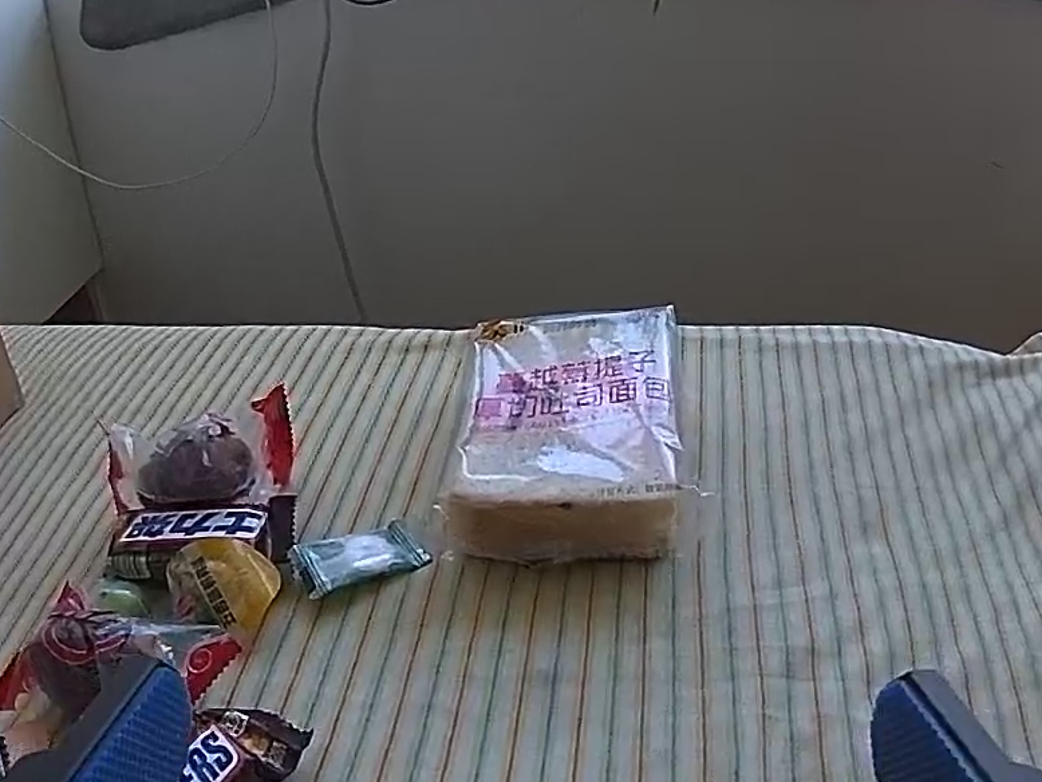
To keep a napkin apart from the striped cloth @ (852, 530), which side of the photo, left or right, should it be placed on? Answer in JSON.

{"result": "left"}

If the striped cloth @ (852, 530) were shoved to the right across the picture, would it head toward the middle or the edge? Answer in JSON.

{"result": "the edge"}

